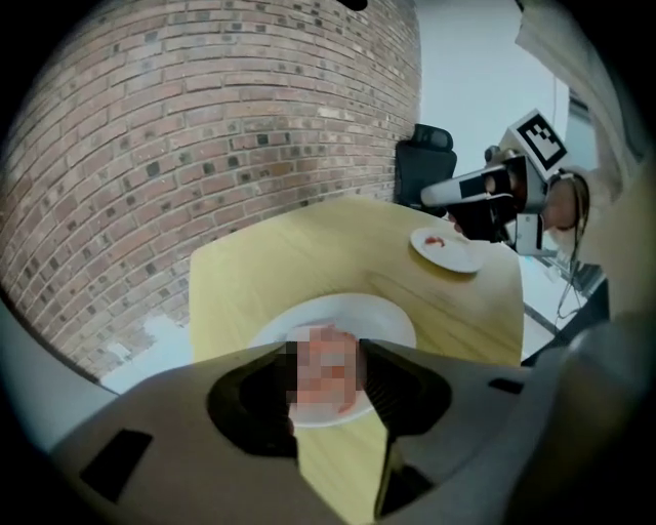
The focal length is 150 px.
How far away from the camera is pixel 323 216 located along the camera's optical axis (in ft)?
1.381

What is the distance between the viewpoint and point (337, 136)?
626mm

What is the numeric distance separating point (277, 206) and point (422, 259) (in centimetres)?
59.9

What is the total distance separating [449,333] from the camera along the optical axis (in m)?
0.144

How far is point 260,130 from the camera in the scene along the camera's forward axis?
0.424m

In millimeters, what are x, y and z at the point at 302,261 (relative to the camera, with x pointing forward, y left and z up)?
(267, 49, 4)

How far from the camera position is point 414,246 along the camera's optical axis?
0.264 meters

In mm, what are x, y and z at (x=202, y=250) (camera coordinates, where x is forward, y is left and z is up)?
(330, 332, 36)

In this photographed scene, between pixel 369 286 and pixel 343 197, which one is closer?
pixel 369 286

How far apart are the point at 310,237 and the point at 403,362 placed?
30.2cm

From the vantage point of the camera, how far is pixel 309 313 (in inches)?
6.76

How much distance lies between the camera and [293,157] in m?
0.559

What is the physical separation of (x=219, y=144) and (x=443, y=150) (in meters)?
1.392

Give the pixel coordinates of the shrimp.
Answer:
[330, 374]

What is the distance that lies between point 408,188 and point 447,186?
1.091 metres

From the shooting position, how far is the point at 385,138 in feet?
2.693

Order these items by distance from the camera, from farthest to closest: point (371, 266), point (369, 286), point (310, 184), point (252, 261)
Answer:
point (310, 184) → point (252, 261) → point (371, 266) → point (369, 286)

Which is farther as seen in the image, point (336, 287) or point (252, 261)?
point (252, 261)
